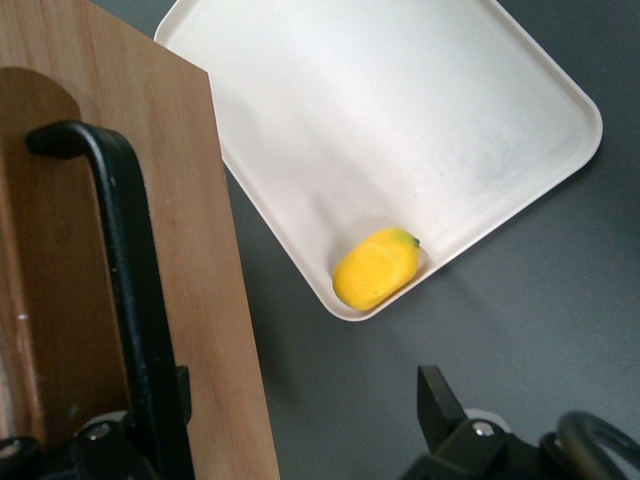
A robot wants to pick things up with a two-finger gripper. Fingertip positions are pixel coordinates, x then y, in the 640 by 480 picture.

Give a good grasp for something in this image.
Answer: [[355, 234], [404, 299]]

